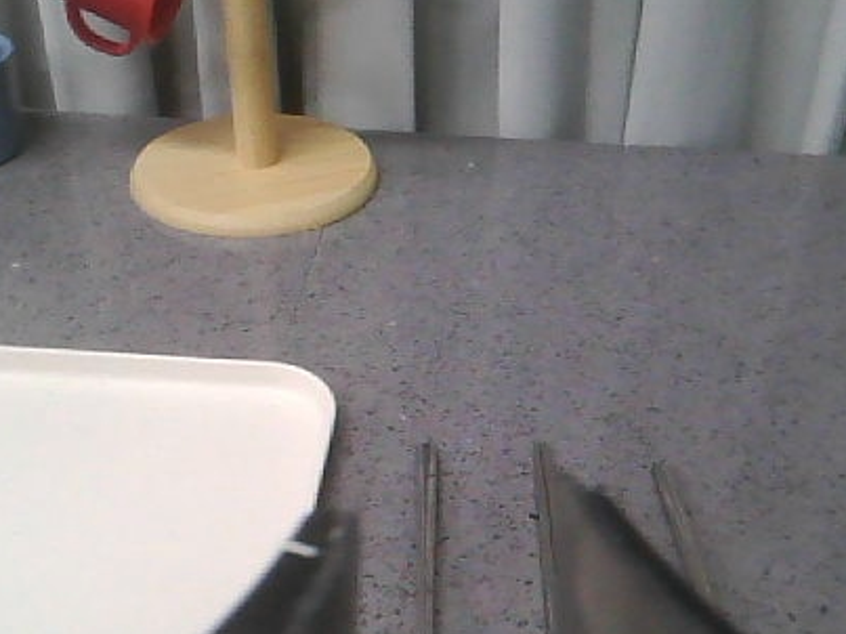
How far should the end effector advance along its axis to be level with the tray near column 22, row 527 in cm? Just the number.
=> 23.9
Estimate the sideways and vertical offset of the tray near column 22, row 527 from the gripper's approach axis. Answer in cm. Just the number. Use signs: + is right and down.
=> (-16.4, 14.8)
